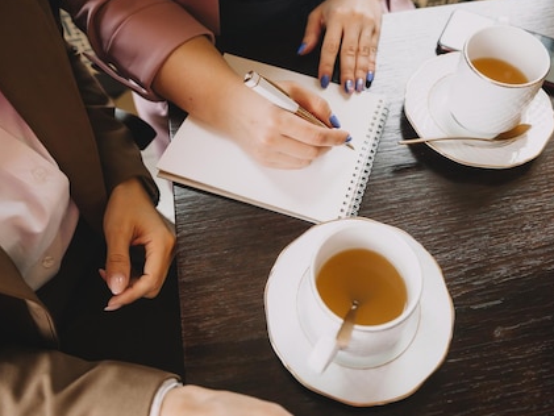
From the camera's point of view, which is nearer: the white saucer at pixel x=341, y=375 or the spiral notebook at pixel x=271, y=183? The white saucer.
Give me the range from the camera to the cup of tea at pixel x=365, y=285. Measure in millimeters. About 488 millimeters.
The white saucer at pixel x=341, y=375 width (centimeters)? About 13.9 centimeters.
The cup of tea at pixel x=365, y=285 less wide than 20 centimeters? Yep.
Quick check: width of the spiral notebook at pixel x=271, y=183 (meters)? About 0.128 meters.
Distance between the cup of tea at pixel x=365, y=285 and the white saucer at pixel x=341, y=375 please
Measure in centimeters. About 6.7 centimeters.
